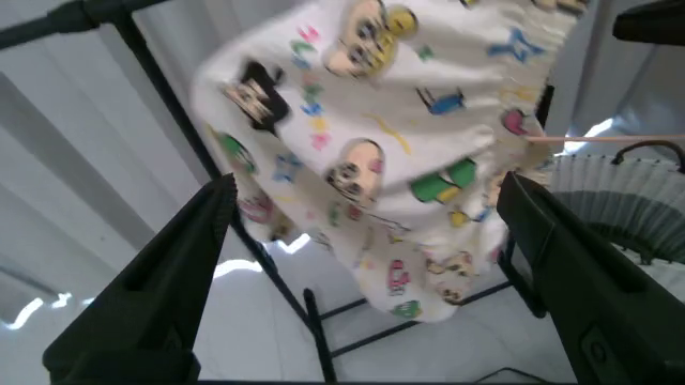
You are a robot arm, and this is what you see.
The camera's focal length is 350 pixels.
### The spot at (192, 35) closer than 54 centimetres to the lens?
no

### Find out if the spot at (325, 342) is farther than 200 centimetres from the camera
no

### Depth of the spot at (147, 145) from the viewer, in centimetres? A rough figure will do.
106 centimetres

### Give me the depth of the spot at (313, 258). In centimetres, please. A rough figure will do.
140 centimetres

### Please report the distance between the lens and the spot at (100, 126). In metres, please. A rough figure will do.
0.98 metres

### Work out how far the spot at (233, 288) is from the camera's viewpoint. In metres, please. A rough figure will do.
1.37 metres

